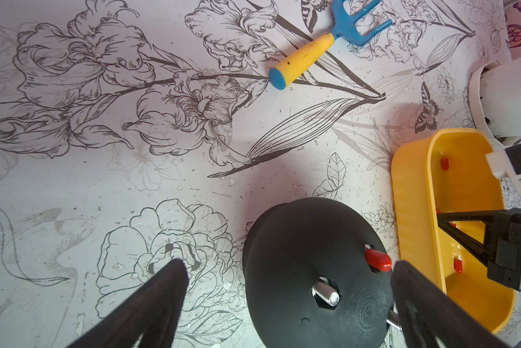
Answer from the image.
Q: so is the yellow tray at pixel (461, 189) left of the tool tip or what
Reply YES or NO.
A: NO
Q: Along the gripper's forward direction, how far do the fingertips have left to the yellow tray (centimetres)? No need to be exact. Answer in a sentence.
A: It's 23 centimetres.
